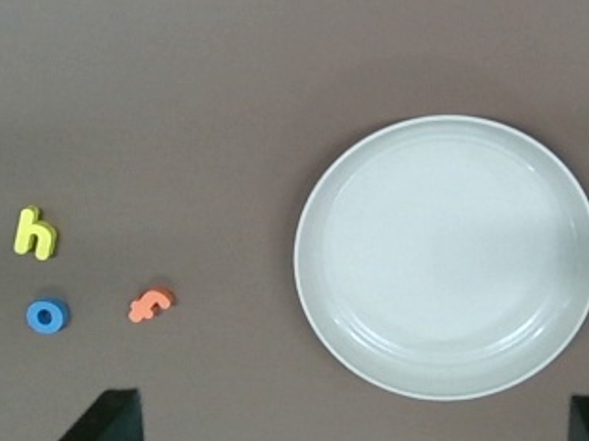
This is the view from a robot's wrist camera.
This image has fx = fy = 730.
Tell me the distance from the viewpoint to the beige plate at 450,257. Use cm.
49.0 cm
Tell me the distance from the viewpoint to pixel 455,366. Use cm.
50.9 cm
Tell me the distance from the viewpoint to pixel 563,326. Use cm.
47.9 cm
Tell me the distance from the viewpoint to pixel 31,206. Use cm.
52.6 cm
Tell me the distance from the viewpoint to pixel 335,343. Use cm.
50.4 cm
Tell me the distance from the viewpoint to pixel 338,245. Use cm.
49.6 cm
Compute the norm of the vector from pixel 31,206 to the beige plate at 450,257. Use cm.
28.5 cm
